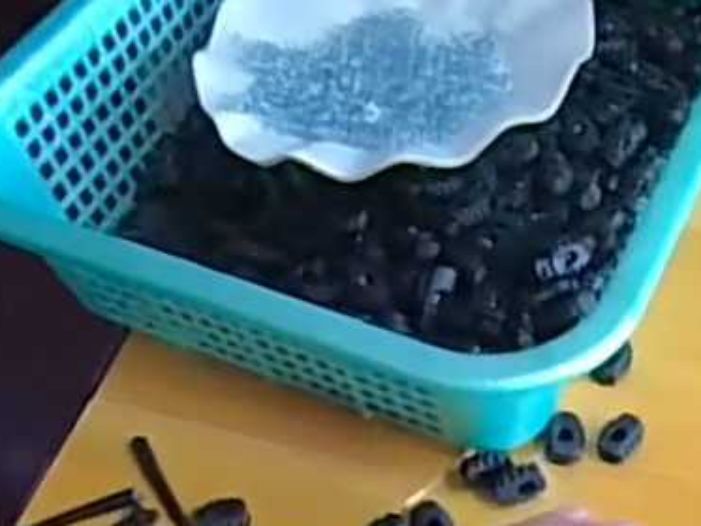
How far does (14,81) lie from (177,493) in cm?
19.2

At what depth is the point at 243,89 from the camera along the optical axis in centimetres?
56.7

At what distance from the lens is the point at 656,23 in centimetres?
64.3

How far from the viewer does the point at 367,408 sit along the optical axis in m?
0.50

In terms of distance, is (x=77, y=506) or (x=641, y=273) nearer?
(x=641, y=273)

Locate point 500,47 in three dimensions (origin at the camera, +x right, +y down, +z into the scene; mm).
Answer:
(72, -103, 576)

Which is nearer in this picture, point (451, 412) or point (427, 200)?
point (451, 412)

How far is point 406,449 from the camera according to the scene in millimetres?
504

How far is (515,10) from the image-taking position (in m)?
0.59

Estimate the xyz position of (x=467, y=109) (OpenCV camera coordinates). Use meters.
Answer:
(0.052, -0.069, 0.541)

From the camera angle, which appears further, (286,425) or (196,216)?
(196,216)

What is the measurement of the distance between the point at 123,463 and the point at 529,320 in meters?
0.18

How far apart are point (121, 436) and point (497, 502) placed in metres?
0.16

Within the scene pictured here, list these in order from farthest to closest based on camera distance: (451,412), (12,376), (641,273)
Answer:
(12,376) > (451,412) > (641,273)

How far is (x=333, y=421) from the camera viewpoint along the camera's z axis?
1.696 feet

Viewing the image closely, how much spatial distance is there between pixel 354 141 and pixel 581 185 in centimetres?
10.3

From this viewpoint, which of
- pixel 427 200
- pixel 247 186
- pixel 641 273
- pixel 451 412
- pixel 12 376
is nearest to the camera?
pixel 641 273

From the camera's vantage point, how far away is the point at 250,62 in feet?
1.92

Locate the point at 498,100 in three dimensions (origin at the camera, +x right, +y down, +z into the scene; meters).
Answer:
(0.068, -0.074, 0.546)

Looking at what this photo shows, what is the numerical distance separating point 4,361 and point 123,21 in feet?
1.36

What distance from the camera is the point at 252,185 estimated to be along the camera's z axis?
58.3 centimetres

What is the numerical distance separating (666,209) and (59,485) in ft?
0.90

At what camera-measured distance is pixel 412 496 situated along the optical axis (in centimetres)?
48.7
